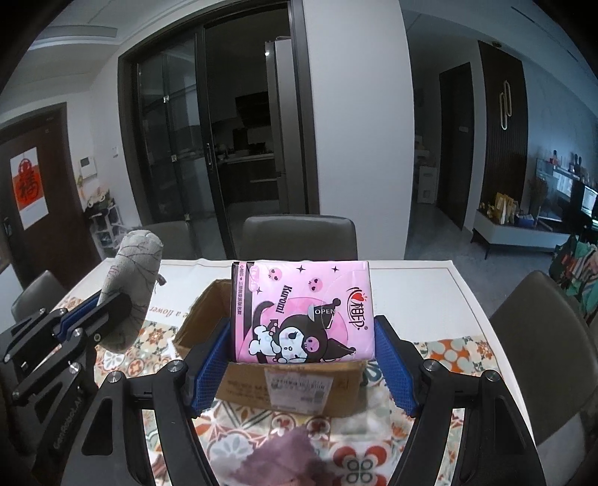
Input: Depth of the point at column 416, row 388 from the viewer? No need to be exact.
Output: In this image, the depth of the point at column 416, row 388 is roughly 64mm.
Input: Tell me if the point at column 384, row 119 is beyond 2000mm from the camera. Write 1 for yes and 0 for no.
Output: 0
Input: Find the depth of the point at column 410, row 403. No need to be exact.
Output: In this image, the depth of the point at column 410, row 403 is roughly 62mm.
Input: Please estimate how far the point at column 410, row 353 lies from the point at column 135, row 364. No need to be exact.
Output: Measured point to point, the point at column 410, row 353 and the point at column 135, row 364 are 533mm apart.
Input: What's the range from the camera to the point at column 300, row 411? No need to be exact.
Output: In camera coordinates, the point at column 300, row 411 has a depth of 277mm.
Input: Using depth, how far is the point at column 436, row 209 from the point at column 416, row 388? No need to be exact.
Output: The point at column 436, row 209 and the point at column 416, row 388 are 3617mm apart.
